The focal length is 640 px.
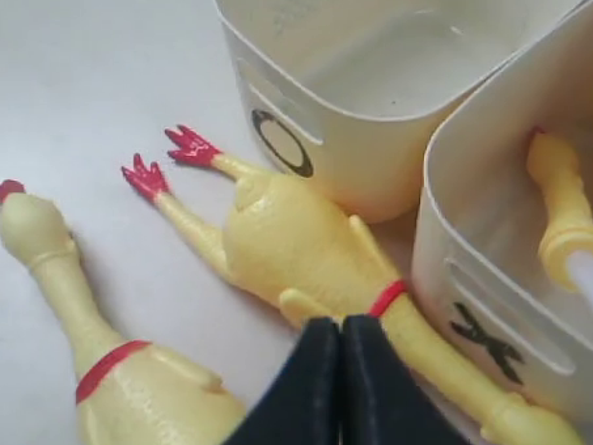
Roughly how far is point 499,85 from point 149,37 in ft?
1.091

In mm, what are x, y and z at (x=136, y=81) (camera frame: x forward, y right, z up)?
(544, -132, 117)

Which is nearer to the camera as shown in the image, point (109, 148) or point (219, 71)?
point (109, 148)

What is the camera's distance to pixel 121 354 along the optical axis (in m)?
0.374

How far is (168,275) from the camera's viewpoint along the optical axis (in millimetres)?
456

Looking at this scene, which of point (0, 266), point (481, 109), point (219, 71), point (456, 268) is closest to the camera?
point (456, 268)

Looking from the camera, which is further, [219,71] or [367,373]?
[219,71]

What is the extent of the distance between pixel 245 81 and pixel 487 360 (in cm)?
23.0

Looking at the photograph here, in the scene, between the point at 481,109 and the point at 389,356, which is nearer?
the point at 389,356

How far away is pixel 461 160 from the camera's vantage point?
38.6 cm

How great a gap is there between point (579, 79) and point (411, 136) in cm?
14.9

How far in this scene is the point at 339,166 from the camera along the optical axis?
39.5cm

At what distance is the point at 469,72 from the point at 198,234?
26.8 cm

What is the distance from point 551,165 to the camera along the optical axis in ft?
1.415

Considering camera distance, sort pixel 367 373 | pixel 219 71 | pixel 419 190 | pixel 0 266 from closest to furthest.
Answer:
pixel 367 373
pixel 419 190
pixel 0 266
pixel 219 71

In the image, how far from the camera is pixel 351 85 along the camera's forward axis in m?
0.533

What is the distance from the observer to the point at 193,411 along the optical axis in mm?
341

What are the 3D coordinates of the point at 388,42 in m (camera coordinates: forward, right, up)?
(0.556, 0.080, 0.158)

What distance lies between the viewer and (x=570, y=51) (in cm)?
39.4

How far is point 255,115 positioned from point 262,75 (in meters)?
0.065

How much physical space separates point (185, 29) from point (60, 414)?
1.087 ft

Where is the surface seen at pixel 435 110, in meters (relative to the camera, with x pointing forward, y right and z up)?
(0.337, 0.074, 0.060)

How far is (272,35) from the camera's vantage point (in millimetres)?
481
